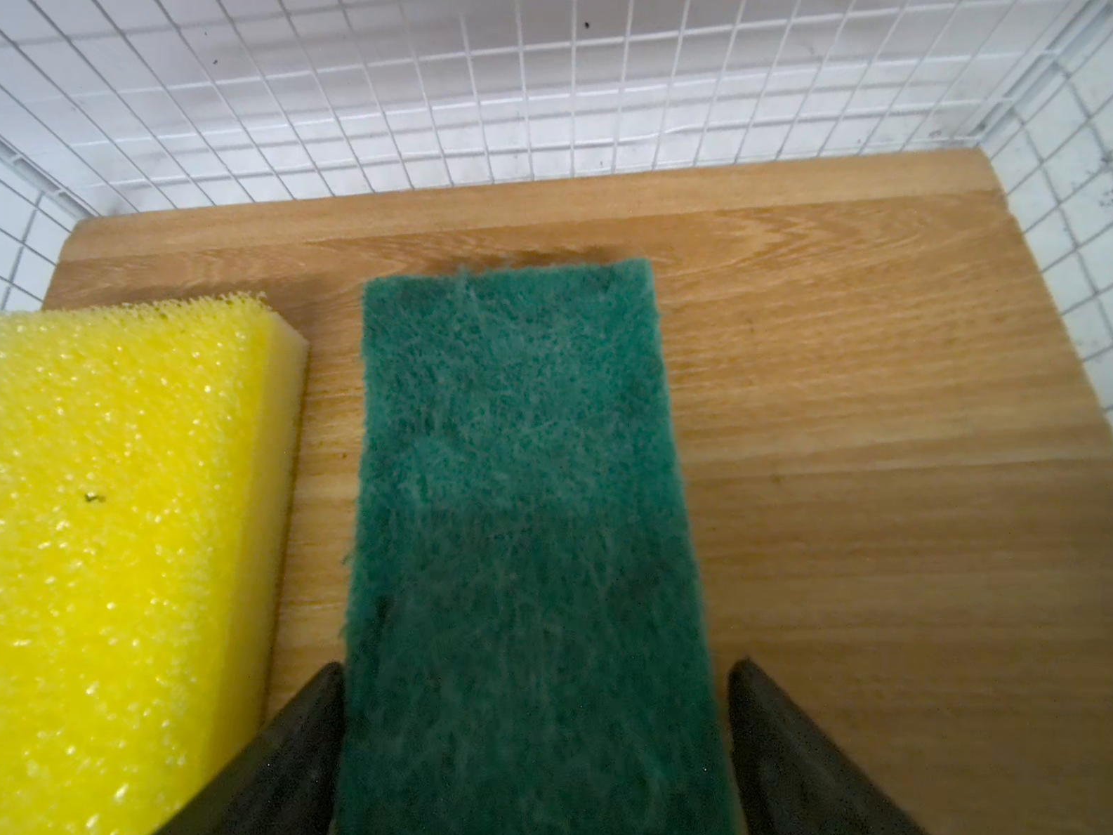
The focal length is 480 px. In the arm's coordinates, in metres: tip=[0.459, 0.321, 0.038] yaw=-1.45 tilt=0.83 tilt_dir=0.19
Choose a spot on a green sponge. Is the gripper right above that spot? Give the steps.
Green sponge: at (531, 704)
Where the gripper would land: (535, 685)
Gap right in the image ≈ 0.000 m
Gap up in the image ≈ -0.001 m
Image right, in the arm's axes = (cos(yaw), sin(yaw)) = (cos(-1.45), sin(-1.45)) = (0.121, -0.993)
Image up, in the arm's axes = (-sin(yaw), cos(yaw)) = (0.993, 0.121)
Move = gap right × image right + gap up × image up = 0.000 × (0.121, -0.993) + (-0.001) × (0.993, 0.121) = (-0.001, 0.000) m
New position = tip + move = (0.459, 0.321) + (-0.001, 0.000) = (0.458, 0.321) m
Distance to move = √((-0.001)² + 0.000²) = 0.001 m
Lined up (within 0.02 m)? 0.001 < 0.02, so yes
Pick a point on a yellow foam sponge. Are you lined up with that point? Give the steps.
Yellow foam sponge: at (72, 639)
Where the gripper would land: (535, 685)
Gap right in the image ≈ -0.089 m
Gap up in the image ≈ 0.009 m
Image right, in the arm's axes = (cos(yaw), sin(yaw)) = (cos(-1.45), sin(-1.45)) = (0.121, -0.993)
Image up, in the arm's axes = (-sin(yaw), cos(yaw)) = (0.993, 0.121)
Move = gap right × image right + gap up × image up = -0.089 × (0.121, -0.993) + 0.009 × (0.993, 0.121) = (-0.002, 0.089) m
New position = tip + move = (0.459, 0.321) + (-0.002, 0.089) = (0.457, 0.410) m
Distance to move = √((-0.002)² + 0.089²) = 0.089 m
Lined up (within 0.02 m)? 0.089 ≥ 0.02, so no
